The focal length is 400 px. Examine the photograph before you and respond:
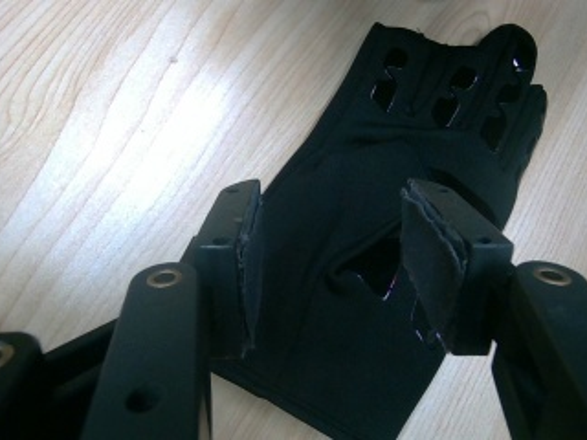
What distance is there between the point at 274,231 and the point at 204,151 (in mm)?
54

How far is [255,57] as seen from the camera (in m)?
0.202

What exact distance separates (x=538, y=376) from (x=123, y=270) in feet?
0.505

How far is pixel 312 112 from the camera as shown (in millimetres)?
196

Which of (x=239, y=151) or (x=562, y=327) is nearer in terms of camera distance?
(x=562, y=327)

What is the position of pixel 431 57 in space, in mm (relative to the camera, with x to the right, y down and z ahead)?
(67, -78, 189)

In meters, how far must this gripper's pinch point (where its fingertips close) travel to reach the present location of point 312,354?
0.071

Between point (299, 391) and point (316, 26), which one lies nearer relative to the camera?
point (299, 391)

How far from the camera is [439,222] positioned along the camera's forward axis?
88 mm

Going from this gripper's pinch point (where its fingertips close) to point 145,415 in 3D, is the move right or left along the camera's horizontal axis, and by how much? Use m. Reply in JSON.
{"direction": "left", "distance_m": 0.026}

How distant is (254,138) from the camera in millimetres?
190

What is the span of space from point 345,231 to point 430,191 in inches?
2.61

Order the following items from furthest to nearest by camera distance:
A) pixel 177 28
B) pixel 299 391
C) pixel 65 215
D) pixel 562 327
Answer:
1. pixel 177 28
2. pixel 65 215
3. pixel 299 391
4. pixel 562 327

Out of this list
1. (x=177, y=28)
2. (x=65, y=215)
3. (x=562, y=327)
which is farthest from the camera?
(x=177, y=28)

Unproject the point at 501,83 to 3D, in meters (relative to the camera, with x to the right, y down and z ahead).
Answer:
(0.101, -0.066, 0.189)

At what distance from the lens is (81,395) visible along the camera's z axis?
6.5 centimetres

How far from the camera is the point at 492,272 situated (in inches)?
2.98

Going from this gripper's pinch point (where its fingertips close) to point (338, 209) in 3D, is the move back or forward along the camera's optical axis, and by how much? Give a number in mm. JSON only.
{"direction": "forward", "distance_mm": 60}

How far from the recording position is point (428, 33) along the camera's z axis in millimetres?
215

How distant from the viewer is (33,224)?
6.77 inches

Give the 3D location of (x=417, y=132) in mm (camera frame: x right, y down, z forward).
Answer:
(57, -40, 182)

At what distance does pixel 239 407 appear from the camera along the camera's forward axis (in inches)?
6.24

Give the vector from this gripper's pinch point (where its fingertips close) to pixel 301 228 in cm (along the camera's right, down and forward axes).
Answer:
(-0.5, 0.8, 5.8)

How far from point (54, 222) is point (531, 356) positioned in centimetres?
18.0

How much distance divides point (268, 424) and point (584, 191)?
18.8cm
